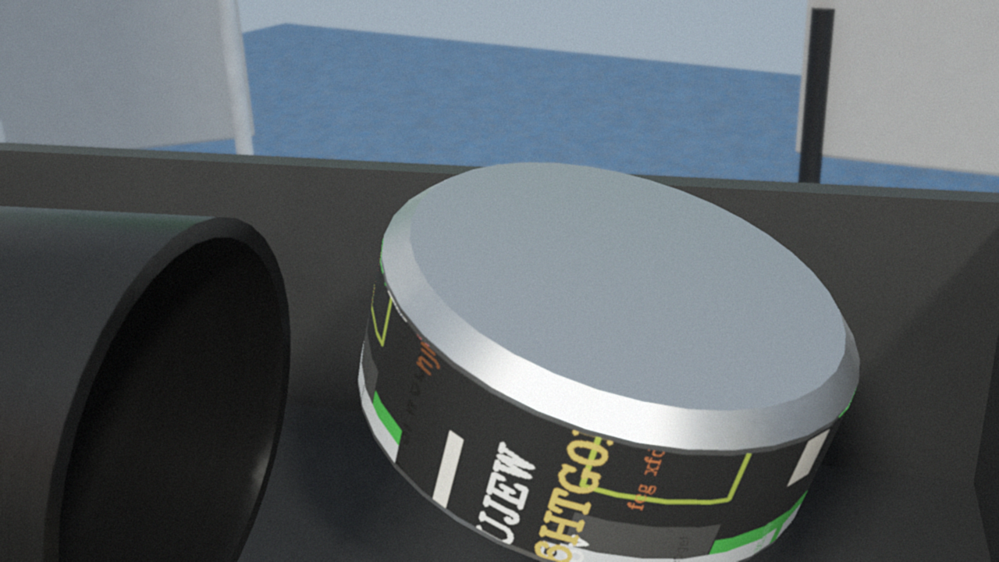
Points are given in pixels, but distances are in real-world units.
* **spatial distance the spot at (842, 179) to the spot at (111, 528):** 3288 mm
* **greater camera distance (the can at pixel (601, 366), the spot at (111, 528)):** the spot at (111, 528)
* **dist the spot at (100, 69) to the can at pixel (601, 366):** 1718 mm
* **the spot at (451, 91) → the spot at (99, 154) length:** 4258 mm
* **depth to the spot at (99, 154):** 295 mm
* **the spot at (274, 365) depth:** 191 mm
* **depth order the spot at (451, 91) vs the spot at (842, 179) - farther:** the spot at (451, 91)
* **farther one between the spot at (642, 341) and the spot at (100, 69):** the spot at (100, 69)
